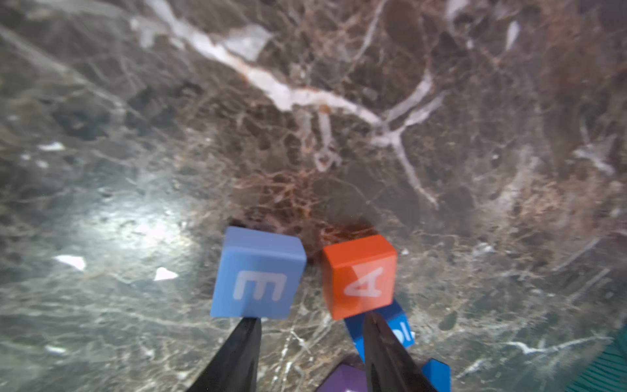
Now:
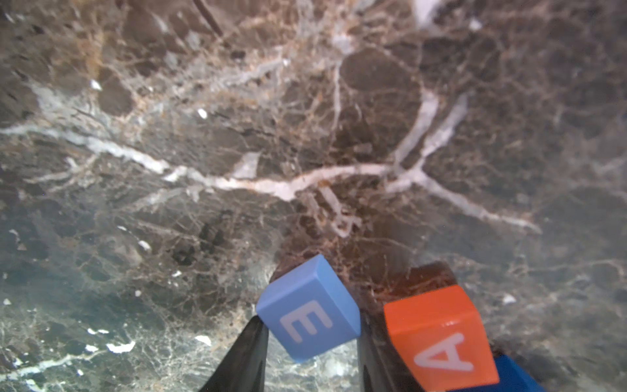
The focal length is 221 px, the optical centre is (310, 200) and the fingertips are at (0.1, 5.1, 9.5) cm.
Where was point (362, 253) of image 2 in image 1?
[329, 193]
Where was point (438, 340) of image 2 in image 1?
[366, 273]
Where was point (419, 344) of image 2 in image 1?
[352, 276]
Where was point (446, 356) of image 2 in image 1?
[367, 285]
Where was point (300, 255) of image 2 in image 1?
[269, 177]
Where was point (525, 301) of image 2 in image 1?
[412, 255]
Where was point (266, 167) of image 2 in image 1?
[273, 58]
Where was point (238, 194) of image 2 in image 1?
[220, 71]
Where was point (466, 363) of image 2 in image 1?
[377, 291]
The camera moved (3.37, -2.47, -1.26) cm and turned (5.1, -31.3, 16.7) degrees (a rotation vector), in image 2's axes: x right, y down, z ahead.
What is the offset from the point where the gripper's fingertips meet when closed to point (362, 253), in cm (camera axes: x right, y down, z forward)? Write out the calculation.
In image 1: (329, 193)
Lens distortion: small
Without the rotation = (329, 193) rotated by (-5.1, 31.3, -16.7) degrees = (469, 187)
Disparity in x = 469 - 362 = 107 px
Pixels from centre = 469 - 310 = 159 px
Depth = (focal length * move right - pixels from centre * move ahead) / disparity = (221 * 3.37 - 159 * (-1.26)) / 107 = (744.77 - (-200.34)) / 107 = 945.11 / 107 = 8.8 cm
Right of the camera = (x - centre x) * depth / focal length = (362 - 310) * 8.8 / 221 = 2.1 cm
Down from the camera = (y - centre y) * depth / focal length = (253 - 200) * 8.8 / 221 = 2.1 cm
Offset = (right, down, depth) - fingertips = (2.1, 2.1, 8.8) - (0.1, 5.1, 9.5) = (2.0, -3.0, -0.7) cm
Would the fingertips close on that exact spot? no
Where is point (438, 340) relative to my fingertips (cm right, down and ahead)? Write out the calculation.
In image 1: (366, 273)
Lens distortion: small
Without the rotation = (366, 273) rotated by (-5.1, 31.3, -16.7) degrees = (577, 281)
Disparity in x = 577 - 438 = 139 px
Pixels from centre = 577 - 310 = 267 px
Depth = (focal length * move right - pixels from centre * move ahead) / disparity = (221 * 3.37 - 267 * (-1.26)) / 139 = (744.77 - (-336.42)) / 139 = 1081.19 / 139 = 7.8 cm
Right of the camera ≈ 4.5 cm
Down from the camera ≈ 4.6 cm
Offset = (right, down, depth) - fingertips = (4.5, 4.6, 7.8) - (0.1, 5.1, 9.5) = (4.4, -0.5, -1.7) cm
Would the fingertips close on that exact spot? maybe
